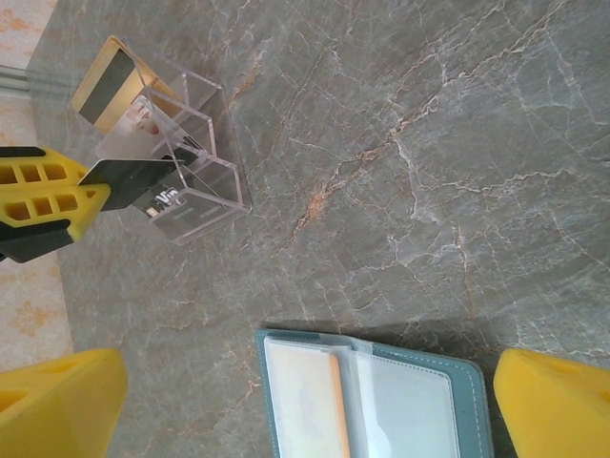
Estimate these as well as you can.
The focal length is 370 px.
Tell me the distance from the camera to the tan-orange credit card @ x=307, y=405.
8.9in

Compared with point x=416, y=306, is the thin dark card @ x=134, y=175 farther from the camera?
Yes

Do you think point x=144, y=373 or point x=39, y=98 is closer to the camera?
Point x=144, y=373

Work out how far point x=54, y=26 is from the camera's viewpoint.
19.2in

